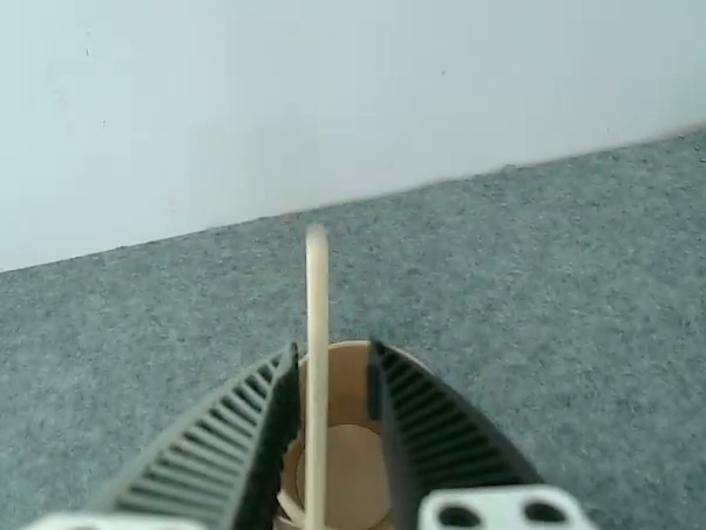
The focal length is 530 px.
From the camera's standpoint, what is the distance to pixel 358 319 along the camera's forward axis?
416 mm

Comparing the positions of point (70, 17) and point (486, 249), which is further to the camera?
point (486, 249)

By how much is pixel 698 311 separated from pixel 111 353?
1.556 ft

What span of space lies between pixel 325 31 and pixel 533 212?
249 millimetres

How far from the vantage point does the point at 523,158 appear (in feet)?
1.729

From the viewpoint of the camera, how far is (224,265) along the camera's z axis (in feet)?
1.440

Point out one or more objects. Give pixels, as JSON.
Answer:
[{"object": "thin upright held chopstick", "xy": [318, 300]}]

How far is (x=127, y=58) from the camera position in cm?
36.5

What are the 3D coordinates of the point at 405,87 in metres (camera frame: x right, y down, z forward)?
(0.043, -0.145, 0.433)

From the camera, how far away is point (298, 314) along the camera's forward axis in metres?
0.416

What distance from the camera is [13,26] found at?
0.330 m

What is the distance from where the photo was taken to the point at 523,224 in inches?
19.12

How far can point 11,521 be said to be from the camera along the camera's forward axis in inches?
12.83

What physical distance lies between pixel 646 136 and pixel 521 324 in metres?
0.289

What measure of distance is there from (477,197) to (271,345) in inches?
9.47

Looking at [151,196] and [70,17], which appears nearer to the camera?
[70,17]

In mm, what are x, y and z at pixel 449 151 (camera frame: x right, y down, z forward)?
(91, -106, 496)
